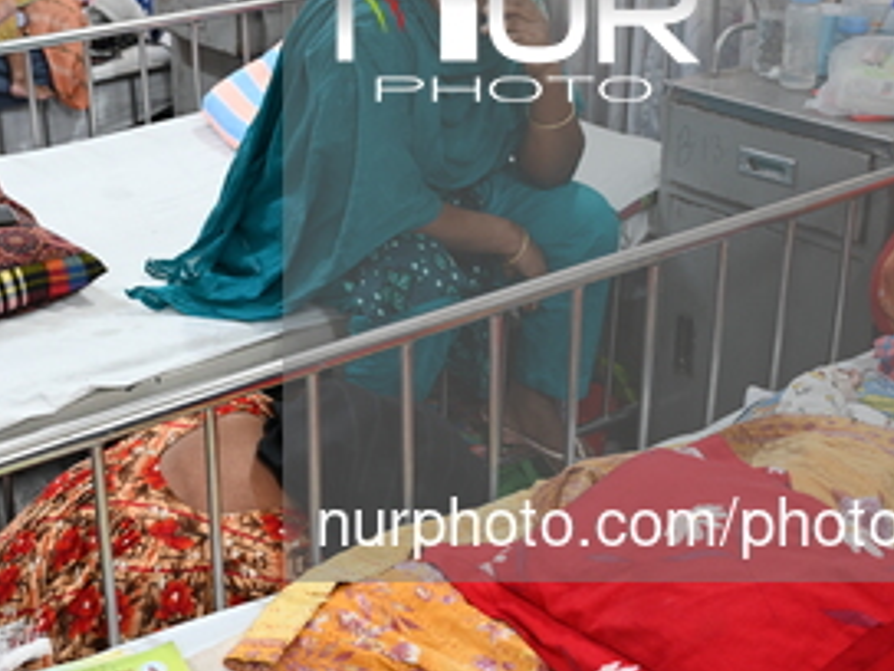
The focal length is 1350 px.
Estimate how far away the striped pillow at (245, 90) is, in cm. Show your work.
Edge pixels: (278, 43), (224, 144)
Actual size ≈ 30.6 cm
Size in the image = √((278 - 224)² + (144 - 43)²) = 115 px
Distance = focal length × actual size / size in the image = 1350 × 30.6 / 115 = 359.2 cm
